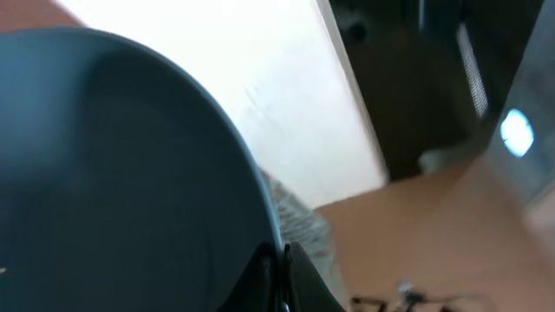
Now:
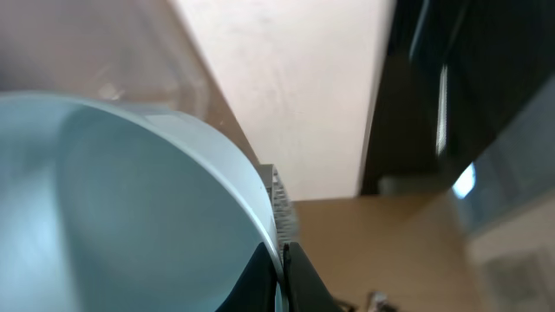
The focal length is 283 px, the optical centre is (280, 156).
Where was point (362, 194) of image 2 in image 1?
[393, 180]
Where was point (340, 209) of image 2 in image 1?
[370, 202]
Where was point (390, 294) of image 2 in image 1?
[444, 280]
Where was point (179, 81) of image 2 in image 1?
hidden
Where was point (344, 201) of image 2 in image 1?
[373, 193]
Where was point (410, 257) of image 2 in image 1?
[457, 236]
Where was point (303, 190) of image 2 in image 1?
[327, 192]
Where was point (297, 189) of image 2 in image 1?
[317, 194]
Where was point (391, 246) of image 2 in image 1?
[433, 229]
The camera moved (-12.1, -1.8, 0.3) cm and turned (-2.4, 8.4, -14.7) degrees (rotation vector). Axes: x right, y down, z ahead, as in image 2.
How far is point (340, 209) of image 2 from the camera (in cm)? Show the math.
In image 1: (370, 202)
Lens distortion: small
Corrected for the turn = (370, 202) rotated by (2.4, -8.4, 14.7) degrees = (314, 204)
Parallax in x = 314 - 340 = -26 px
Pixels from centre = 314 - 280 = 34 px
Depth = (focal length * move right - pixels from centre * move ahead) / parallax = (283 * (-12.1) - 34 * 0.3) / (-26) = (-3424.3 - 10.2) / (-26) = -3434.5 / (-26) = 132.1 cm
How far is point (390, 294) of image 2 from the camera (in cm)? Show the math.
In image 1: (444, 280)
Lens distortion: small
Corrected for the turn = (444, 280) rotated by (2.4, -8.4, 14.7) degrees = (359, 289)
Parallax in x = 359 - 390 = -31 px
Pixels from centre = 359 - 280 = 79 px
Depth = (focal length * move right - pixels from centre * move ahead) / parallax = (283 * (-12.1) - 79 * 0.3) / (-31) = (-3424.3 - 23.7) / (-31) = -3448 / (-31) = 111.2 cm
